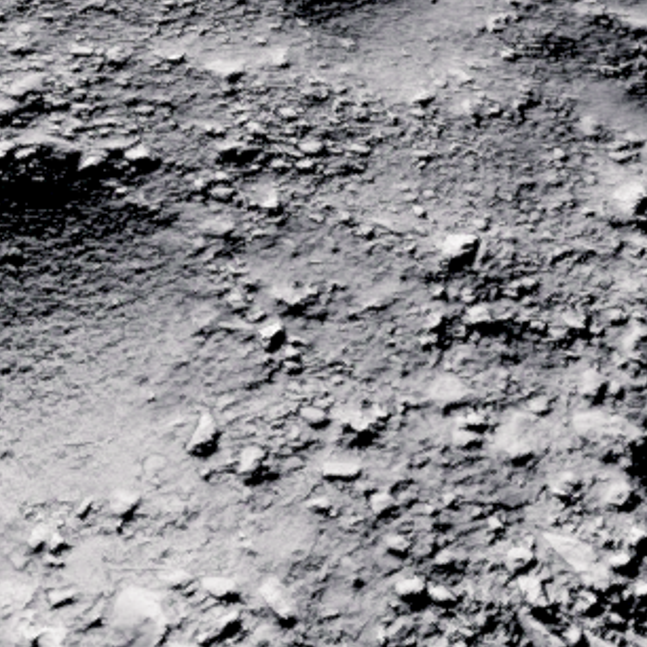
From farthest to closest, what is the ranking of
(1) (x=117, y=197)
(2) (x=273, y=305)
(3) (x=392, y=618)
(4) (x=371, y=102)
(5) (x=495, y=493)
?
(4) (x=371, y=102)
(1) (x=117, y=197)
(2) (x=273, y=305)
(5) (x=495, y=493)
(3) (x=392, y=618)

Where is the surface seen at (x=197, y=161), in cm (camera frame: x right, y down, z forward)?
(-26, -34, 140)

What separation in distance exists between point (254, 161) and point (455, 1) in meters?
1.17

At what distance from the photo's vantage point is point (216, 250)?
125 cm

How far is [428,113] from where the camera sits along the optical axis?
171 centimetres

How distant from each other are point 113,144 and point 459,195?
76 cm

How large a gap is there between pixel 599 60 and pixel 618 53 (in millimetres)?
116

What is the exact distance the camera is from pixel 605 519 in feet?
3.48

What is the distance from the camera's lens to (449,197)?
150 centimetres

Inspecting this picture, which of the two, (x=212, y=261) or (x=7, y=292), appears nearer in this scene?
(x=7, y=292)

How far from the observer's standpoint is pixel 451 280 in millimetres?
1339

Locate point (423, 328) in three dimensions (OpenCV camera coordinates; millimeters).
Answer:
(185, 8, 1241)

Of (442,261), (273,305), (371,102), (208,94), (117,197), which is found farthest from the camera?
(371,102)

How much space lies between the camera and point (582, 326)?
1332 millimetres

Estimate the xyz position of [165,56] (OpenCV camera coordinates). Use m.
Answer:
(-0.38, -0.65, 1.61)

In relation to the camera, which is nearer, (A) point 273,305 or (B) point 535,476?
(B) point 535,476

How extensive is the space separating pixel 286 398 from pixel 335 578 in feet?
0.94

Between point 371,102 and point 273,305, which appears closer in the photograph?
point 273,305

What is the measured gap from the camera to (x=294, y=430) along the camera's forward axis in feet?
3.44

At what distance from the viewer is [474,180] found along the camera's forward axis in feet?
5.14

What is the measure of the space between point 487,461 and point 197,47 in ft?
4.01

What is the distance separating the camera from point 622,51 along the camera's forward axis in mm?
2197

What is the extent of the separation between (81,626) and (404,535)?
1.43ft
